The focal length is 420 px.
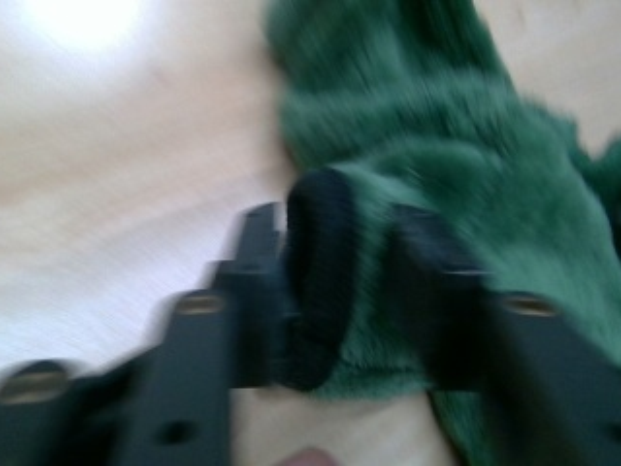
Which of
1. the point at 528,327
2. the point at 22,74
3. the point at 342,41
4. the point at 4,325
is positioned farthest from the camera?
the point at 342,41

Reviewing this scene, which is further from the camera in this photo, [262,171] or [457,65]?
[457,65]

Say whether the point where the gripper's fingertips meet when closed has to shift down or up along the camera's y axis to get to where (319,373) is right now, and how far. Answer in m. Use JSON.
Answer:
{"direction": "down", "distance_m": 0.024}

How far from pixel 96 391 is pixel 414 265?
60mm

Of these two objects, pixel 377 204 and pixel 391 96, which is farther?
pixel 391 96

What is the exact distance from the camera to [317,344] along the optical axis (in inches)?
3.71

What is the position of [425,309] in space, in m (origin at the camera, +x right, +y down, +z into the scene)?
(0.022, 0.014, 0.081)

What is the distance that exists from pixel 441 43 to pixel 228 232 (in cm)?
10.8

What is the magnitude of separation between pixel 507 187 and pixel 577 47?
0.19m

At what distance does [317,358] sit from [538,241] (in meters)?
0.08

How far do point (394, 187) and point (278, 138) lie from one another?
5.0 cm

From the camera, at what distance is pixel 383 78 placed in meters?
0.14

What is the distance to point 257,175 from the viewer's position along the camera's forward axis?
136 mm

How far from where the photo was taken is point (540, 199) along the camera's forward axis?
0.421 ft

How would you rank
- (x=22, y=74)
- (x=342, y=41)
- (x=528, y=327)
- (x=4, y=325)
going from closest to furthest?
(x=528, y=327) < (x=4, y=325) < (x=22, y=74) < (x=342, y=41)

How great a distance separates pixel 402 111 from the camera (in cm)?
13.4

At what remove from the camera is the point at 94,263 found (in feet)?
0.35

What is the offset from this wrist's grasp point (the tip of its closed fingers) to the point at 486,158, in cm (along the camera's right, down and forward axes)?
(4.5, -2.9, 0.8)

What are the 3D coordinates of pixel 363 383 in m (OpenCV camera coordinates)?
(0.013, 0.036, 0.101)

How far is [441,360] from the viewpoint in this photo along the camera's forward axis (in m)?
0.08

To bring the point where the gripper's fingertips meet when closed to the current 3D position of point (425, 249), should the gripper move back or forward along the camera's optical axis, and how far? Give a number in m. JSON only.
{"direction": "back", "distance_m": 0.030}

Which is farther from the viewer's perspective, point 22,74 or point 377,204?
point 22,74

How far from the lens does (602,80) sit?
24.7 cm

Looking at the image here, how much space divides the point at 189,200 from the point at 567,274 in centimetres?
11.2

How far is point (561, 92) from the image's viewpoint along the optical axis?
0.23 m

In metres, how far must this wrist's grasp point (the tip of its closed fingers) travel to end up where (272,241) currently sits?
0.03

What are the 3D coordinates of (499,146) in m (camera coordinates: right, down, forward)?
(0.056, -0.026, 0.127)
